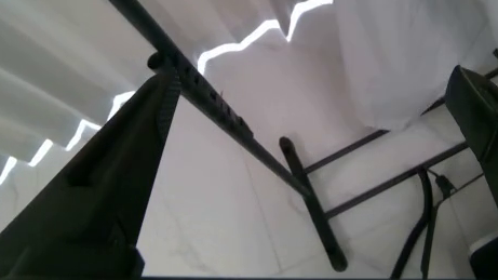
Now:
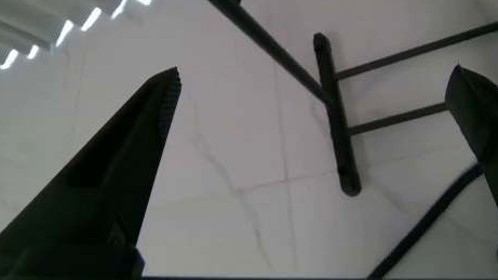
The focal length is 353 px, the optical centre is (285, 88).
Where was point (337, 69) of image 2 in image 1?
[304, 165]
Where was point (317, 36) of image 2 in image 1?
[282, 139]
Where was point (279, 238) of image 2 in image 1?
out of view
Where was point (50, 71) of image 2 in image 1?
out of view
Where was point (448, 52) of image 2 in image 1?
[386, 138]
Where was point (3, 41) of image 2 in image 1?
out of view
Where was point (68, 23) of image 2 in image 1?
[11, 158]
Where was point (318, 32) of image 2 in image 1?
[282, 136]
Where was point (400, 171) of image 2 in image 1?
[374, 240]
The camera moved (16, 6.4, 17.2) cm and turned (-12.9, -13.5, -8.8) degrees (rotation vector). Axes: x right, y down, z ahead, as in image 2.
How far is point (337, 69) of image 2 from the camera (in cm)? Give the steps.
In image 1: (304, 165)
Lens distortion: small
Without the rotation = (304, 165) rotated by (12.9, 13.5, 8.8) degrees = (382, 94)
Shift in x = 382 − 337 = 45 px
Pixels from centre = 382 − 285 = 97 px
Depth = (focal length × move right − pixels from centre × move ahead) / shift = (353 × 16 − 97 × 17.2) / 45 = (5648 − 1668.4) / 45 = 3979.6 / 45 = 88.4 cm
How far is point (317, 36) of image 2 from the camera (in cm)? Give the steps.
In image 1: (282, 139)
Lens distortion: small
Without the rotation = (282, 139) rotated by (12.9, 13.5, 8.8) degrees = (365, 65)
Shift in x = 365 − 317 = 48 px
Pixels from centre = 365 − 285 = 80 px
Depth = (focal length × move right − pixels from centre × move ahead) / shift = (353 × 16 − 80 × 17.2) / 48 = (5648 − 1376) / 48 = 4272 / 48 = 89.0 cm
